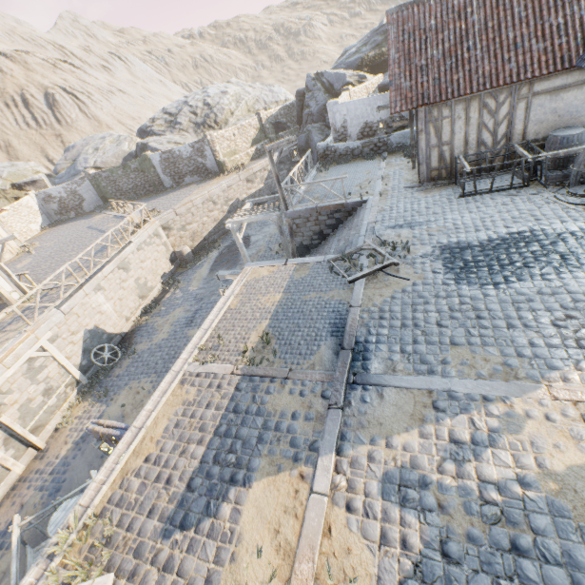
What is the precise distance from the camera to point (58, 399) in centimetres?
1240

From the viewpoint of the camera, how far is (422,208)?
11036 millimetres

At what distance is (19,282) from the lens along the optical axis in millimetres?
14646

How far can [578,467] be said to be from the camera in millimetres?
4101

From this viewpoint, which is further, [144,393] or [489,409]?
[144,393]

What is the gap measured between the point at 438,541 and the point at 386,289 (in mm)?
5283

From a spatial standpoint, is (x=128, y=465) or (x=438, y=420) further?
(x=128, y=465)

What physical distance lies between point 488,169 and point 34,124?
201 ft

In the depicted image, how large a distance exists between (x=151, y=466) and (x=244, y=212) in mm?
13482

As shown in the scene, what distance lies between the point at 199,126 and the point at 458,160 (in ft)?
90.3

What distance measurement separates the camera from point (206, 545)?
15.0 feet

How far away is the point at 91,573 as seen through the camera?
449cm

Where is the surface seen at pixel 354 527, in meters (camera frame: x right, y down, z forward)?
(0.85, 3.24, 4.25)

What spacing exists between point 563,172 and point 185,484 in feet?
43.2

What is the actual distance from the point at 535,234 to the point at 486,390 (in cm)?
538

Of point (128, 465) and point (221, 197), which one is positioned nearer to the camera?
point (128, 465)

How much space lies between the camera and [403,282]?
8092mm

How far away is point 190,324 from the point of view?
1515 cm

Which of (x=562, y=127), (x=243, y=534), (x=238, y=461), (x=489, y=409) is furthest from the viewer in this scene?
(x=562, y=127)

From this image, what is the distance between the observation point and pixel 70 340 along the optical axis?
13.2m

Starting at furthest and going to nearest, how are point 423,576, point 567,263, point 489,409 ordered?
point 567,263 → point 489,409 → point 423,576

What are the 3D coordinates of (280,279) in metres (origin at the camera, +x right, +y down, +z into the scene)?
(-0.41, -0.44, 9.97)

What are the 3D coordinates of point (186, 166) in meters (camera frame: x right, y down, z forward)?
(-9.14, -10.88, 26.13)
